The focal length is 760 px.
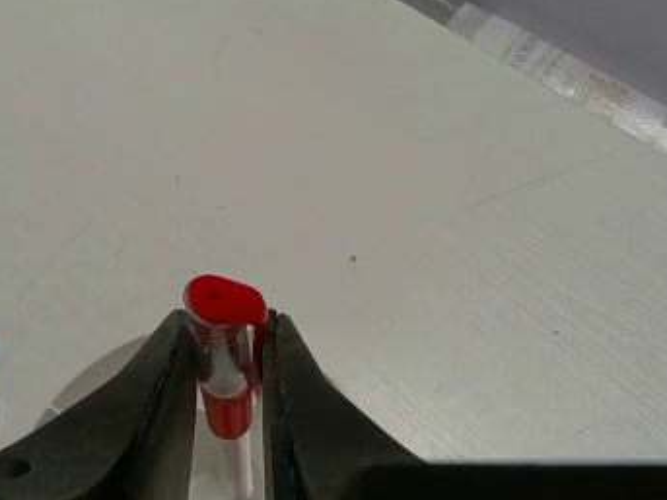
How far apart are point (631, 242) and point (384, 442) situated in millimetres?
372

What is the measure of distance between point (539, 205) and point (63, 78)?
335 millimetres

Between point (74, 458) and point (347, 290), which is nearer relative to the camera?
point (74, 458)

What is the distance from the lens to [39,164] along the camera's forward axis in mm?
492

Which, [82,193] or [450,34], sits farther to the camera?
[450,34]

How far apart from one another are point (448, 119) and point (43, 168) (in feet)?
0.864

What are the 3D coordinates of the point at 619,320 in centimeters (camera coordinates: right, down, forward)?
(14.5, 3.6, 40.4)

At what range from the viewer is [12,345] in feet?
1.401

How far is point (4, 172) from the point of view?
49.2cm

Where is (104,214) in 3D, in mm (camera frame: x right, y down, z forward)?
(-144, -22, 467)

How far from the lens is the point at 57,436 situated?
0.275 feet

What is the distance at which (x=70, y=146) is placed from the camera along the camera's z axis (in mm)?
497

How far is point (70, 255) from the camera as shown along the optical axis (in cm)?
45.3

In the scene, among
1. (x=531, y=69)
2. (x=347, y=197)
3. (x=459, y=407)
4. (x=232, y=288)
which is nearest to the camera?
(x=232, y=288)

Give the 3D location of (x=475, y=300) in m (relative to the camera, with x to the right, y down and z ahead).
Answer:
(0.075, 0.027, 0.416)

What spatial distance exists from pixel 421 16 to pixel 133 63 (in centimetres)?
20.2

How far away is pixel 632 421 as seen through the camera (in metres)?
0.377

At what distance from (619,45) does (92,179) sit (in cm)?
33.4

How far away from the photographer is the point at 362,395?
0.394 meters

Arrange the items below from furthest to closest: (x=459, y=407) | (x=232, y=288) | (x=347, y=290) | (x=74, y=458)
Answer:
(x=347, y=290)
(x=459, y=407)
(x=232, y=288)
(x=74, y=458)

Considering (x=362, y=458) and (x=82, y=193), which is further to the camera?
(x=82, y=193)

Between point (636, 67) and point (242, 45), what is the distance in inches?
9.95

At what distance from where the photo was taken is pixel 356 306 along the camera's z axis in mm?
420
